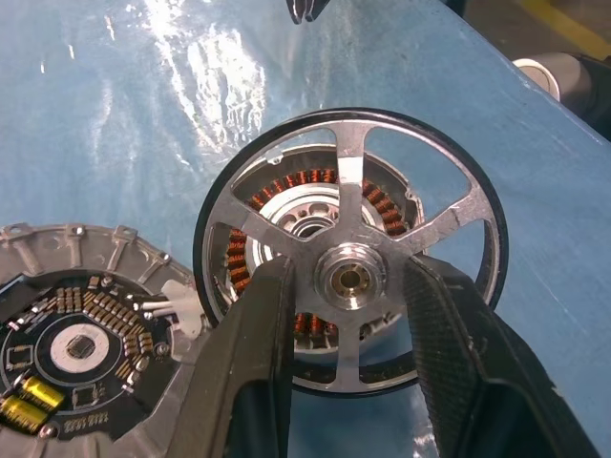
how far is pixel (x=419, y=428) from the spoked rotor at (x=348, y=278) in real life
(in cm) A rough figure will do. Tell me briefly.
Estimated: 9 centimeters.
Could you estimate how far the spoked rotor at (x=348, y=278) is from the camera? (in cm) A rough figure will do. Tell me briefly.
About 10 centimeters from the camera.
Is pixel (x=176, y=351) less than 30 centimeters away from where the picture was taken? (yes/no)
yes
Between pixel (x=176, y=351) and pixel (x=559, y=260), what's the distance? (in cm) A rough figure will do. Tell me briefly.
Around 17 centimeters, point to point.
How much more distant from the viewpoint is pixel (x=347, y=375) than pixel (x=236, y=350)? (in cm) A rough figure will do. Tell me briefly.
Around 4 centimeters, I think.
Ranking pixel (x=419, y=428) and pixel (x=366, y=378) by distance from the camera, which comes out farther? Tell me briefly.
Pixel (x=419, y=428), I'd say.
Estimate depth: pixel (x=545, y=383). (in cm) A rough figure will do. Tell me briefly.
6 centimeters, roughly.
